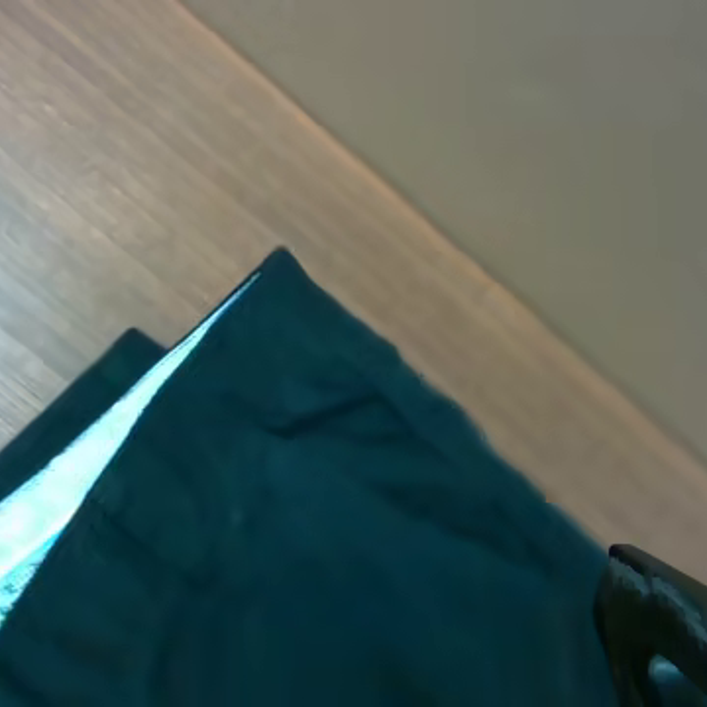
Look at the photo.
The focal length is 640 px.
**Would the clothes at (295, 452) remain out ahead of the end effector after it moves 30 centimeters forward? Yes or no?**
no

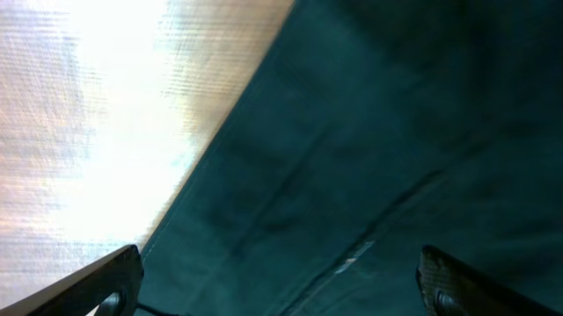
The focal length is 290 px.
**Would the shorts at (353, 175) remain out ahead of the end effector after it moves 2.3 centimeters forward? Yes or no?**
yes

